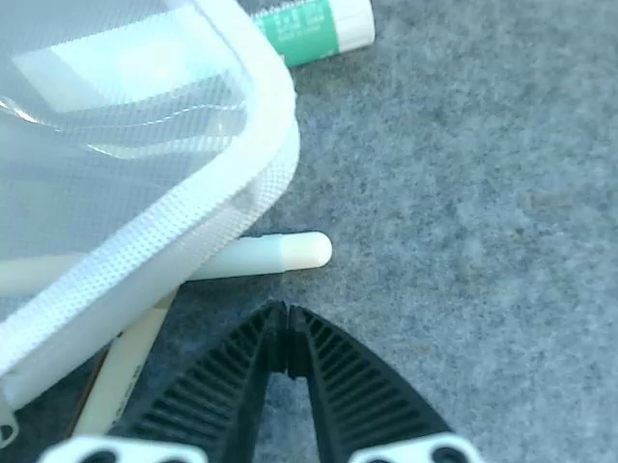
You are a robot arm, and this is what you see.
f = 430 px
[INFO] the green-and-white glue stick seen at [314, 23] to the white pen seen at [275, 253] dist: 7.2 cm
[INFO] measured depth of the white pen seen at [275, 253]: 12.9 cm
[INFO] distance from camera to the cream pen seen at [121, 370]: 12.7 cm
